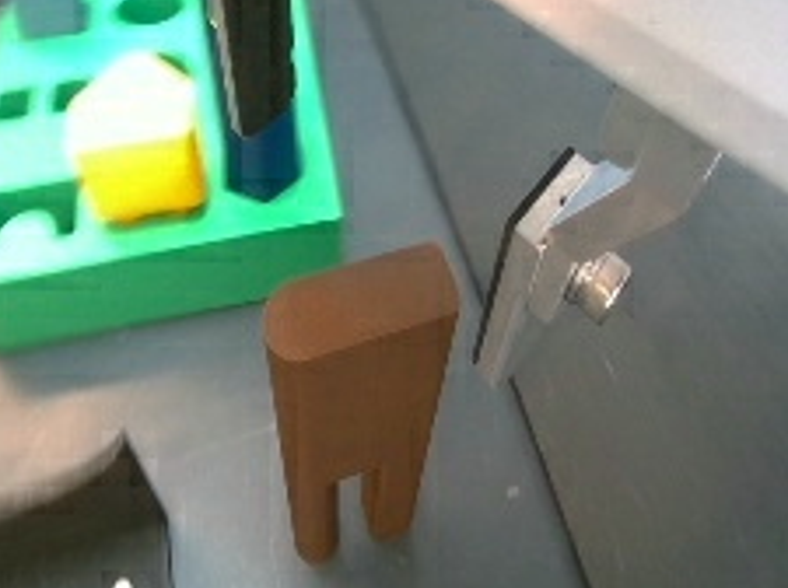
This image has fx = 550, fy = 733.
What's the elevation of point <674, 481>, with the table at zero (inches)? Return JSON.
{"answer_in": 2.0}

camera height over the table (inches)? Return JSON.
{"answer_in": 11.4}

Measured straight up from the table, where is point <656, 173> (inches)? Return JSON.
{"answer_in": 9.1}

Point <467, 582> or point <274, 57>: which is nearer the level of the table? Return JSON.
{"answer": "point <467, 582>"}

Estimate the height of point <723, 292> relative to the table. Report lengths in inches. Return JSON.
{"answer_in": 3.5}

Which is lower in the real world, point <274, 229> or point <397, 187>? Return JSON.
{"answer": "point <397, 187>"}

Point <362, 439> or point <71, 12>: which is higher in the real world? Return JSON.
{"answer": "point <362, 439>"}

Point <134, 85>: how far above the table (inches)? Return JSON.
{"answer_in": 4.0}

